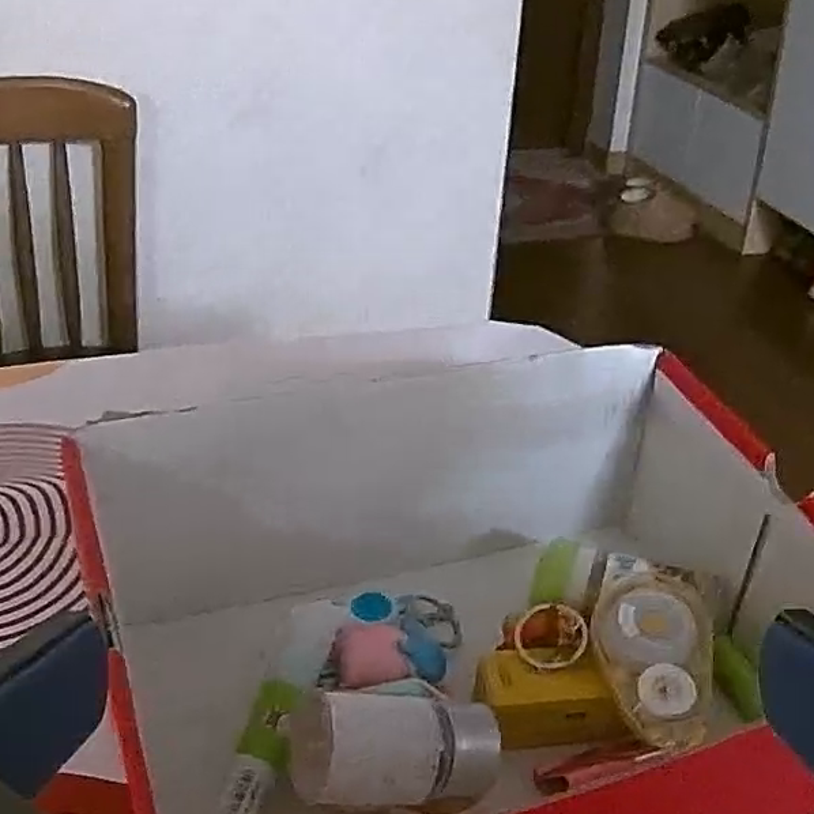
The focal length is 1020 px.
If the green tube and the tape dispenser swapped places, would the green tube end up farther left in the picture? -> no
To start with the rightmost of the two items in the image, which should the arm pick up, the white bottle at (400, 743) or the green tube? -> the white bottle
